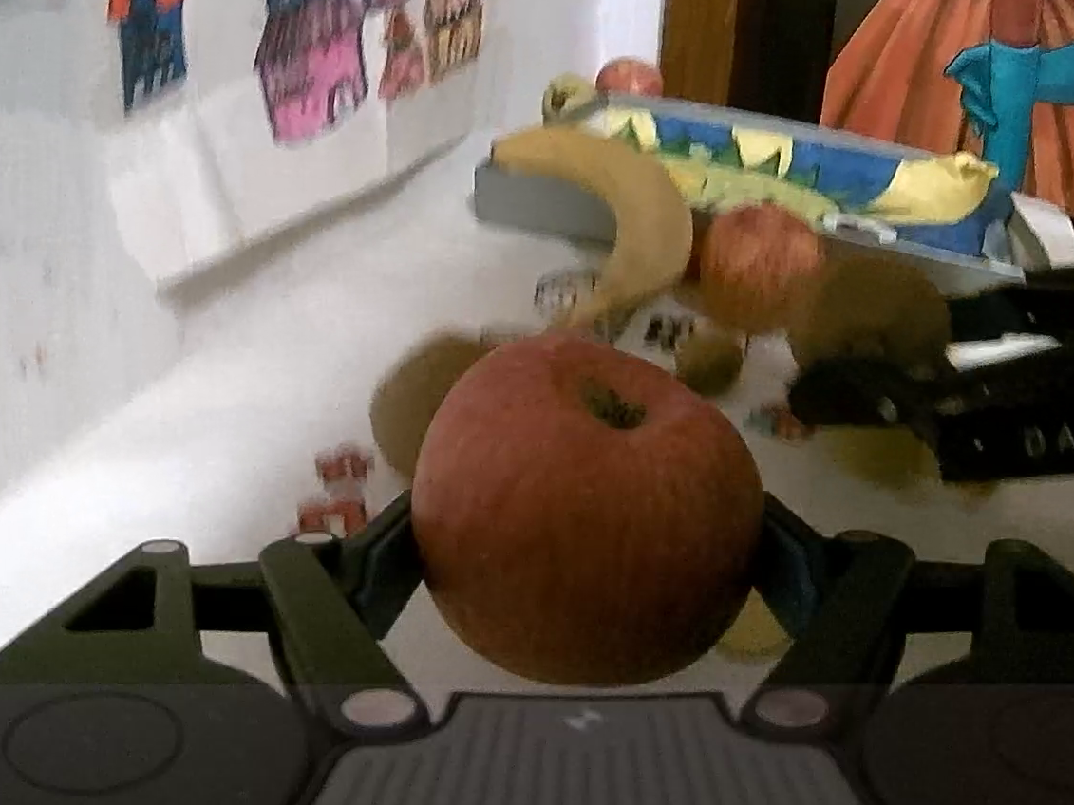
Ignore everything else; how wide is the red apple at column 587, row 507? Answer: 6.3 centimeters.
Which one is deeper in the image, the red apple at column 587, row 507 or the short banana at column 650, row 254? Answer: The short banana.
